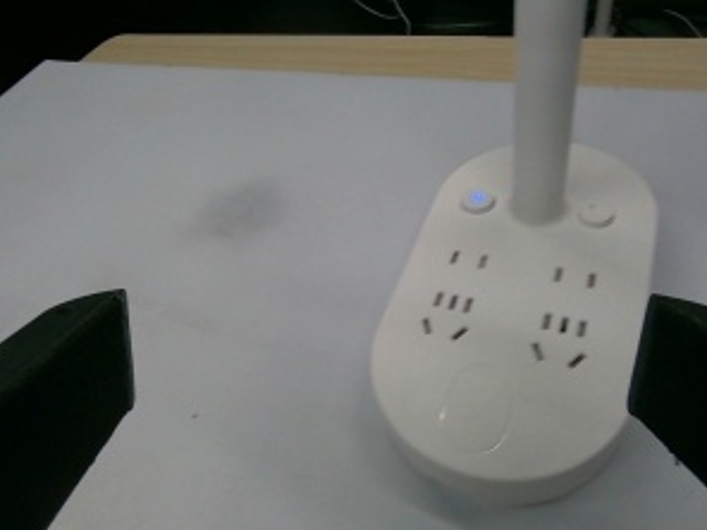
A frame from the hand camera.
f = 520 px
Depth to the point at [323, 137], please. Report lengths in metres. 0.370 metres.
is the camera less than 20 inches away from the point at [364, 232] Yes.
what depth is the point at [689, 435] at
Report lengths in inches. 3.2 inches.
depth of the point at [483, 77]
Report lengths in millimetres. 407 millimetres.
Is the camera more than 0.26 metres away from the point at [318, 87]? Yes.
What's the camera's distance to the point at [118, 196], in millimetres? 382 millimetres.
